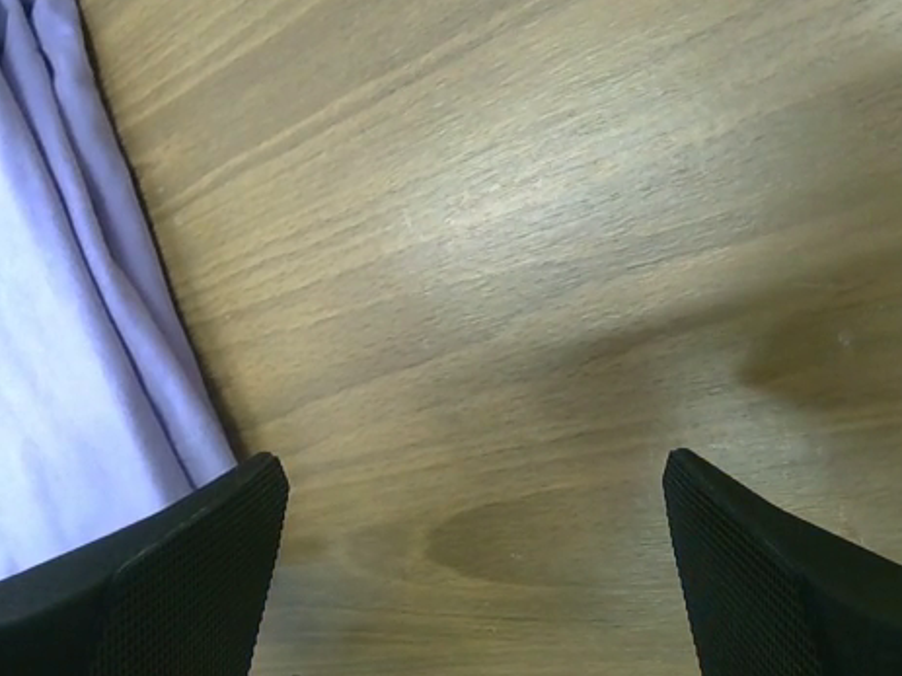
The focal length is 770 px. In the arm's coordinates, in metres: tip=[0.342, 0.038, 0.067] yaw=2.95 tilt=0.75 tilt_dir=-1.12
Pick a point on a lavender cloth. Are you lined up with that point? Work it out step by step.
Lavender cloth: pixel (41, 413)
Spot straight below the gripper: (575, 396)
Error right in the picture ≈ -0.201 m
Error up in the picture ≈ -0.033 m
Picture right, in the arm's axes = (cos(yaw), sin(yaw)) = (cos(2.95), sin(2.95)) = (-0.982, 0.190)
Picture up, in the arm's axes = (-sin(yaw), cos(yaw)) = (-0.190, -0.982)
Move = error right × picture right + error up × picture up = -0.201 × (-0.982, 0.190) + (-0.033) × (-0.190, -0.982) = (0.204, -0.006) m
Goal = tip + move = (0.342, 0.038) + (0.204, -0.006) = (0.546, 0.032) m
Length of the move = √(0.204² + (-0.006)²) = 0.204 m
Lined up (within 0.02 m)? 0.204 ≥ 0.02, so no
